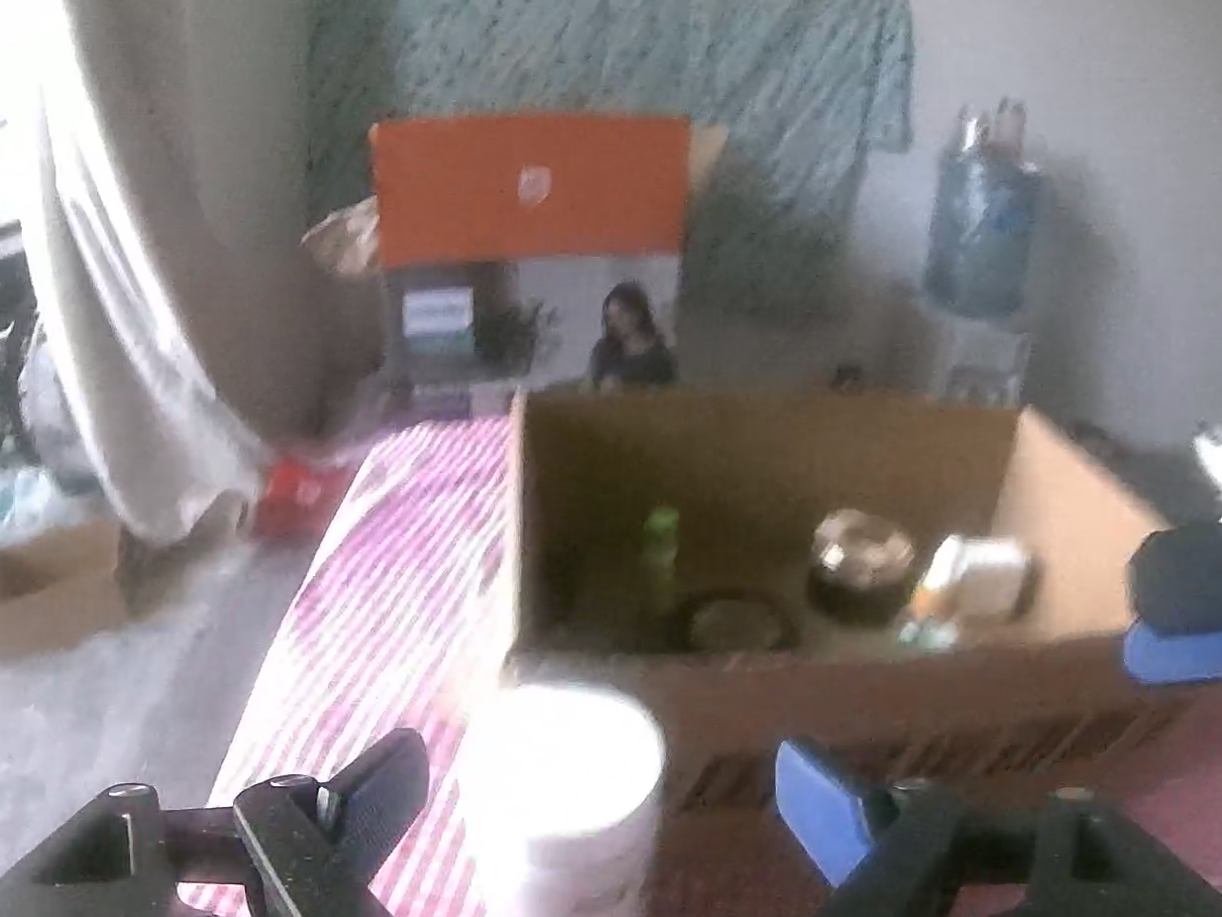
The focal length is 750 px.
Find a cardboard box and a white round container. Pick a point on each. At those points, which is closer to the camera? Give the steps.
Cardboard box: pixel (53, 591), depth ≈ 97.3 cm
White round container: pixel (559, 765), depth ≈ 17.6 cm
Depths: 17.6 < 97.3
Answer: white round container
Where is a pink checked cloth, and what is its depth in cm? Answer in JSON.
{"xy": [388, 635], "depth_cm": 37.9}
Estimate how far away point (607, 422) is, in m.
0.381
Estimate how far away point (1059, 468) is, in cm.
36.1
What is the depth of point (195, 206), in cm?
96.7
